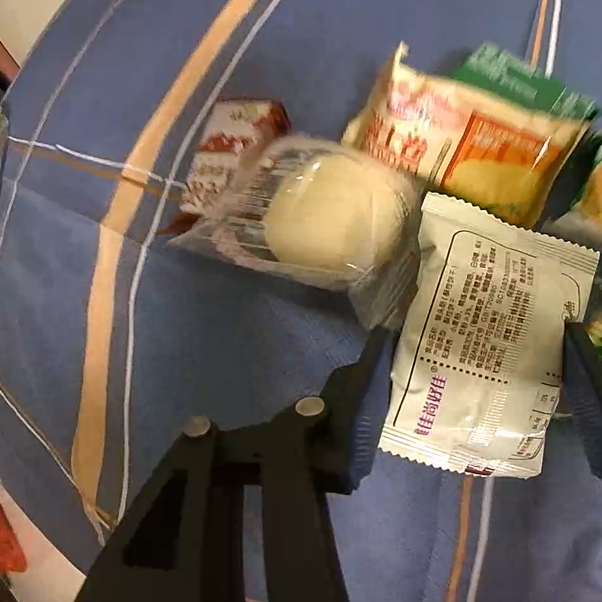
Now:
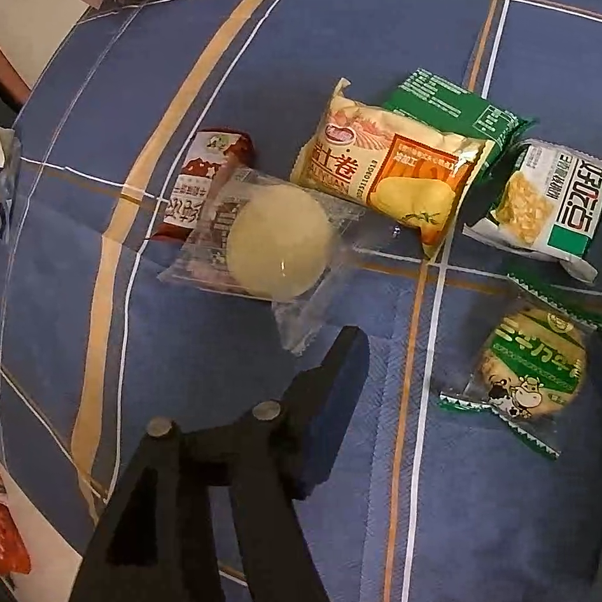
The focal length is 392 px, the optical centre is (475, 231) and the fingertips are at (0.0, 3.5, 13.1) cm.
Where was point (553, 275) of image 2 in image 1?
out of view
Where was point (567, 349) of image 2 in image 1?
out of view
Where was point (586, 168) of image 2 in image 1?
out of view
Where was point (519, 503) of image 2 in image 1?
[595, 509]
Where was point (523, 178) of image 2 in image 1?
out of view
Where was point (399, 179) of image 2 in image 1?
[480, 162]
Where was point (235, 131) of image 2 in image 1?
[267, 99]
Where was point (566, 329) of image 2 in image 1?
out of view
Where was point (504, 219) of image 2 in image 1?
[593, 214]
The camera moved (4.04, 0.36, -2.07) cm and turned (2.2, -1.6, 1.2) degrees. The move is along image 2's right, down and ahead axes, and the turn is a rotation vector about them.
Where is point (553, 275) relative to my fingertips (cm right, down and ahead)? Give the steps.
Same point in image 1: out of view, so can't triangulate
Estimated depth ≈ 19.7 cm
Right of the camera = (x - centre x) · depth / focal length = (553 - 475) · 19.7 / 392 = 3.9 cm
Down from the camera = (y - centre y) · depth / focal length = (275 - 231) · 19.7 / 392 = 2.2 cm
From the fingertips = (right, down, depth) - fingertips = (3.9, 2.2, 19.7) - (0.0, 3.5, 13.1) = (3.9, -1.3, 6.6) cm
Would closing now pinch that exact spot? no
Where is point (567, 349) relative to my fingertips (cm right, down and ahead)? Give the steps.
Same point in image 1: out of view, so can't triangulate
Estimated depth ≈ 16.5 cm
Right of the camera ≈ 4.1 cm
Down from the camera ≈ 5.2 cm
From the fingertips = (right, down, depth) - fingertips = (4.1, 5.2, 16.5) - (0.0, 3.5, 13.1) = (4.1, 1.7, 3.4) cm
Would closing now pinch that exact spot? no
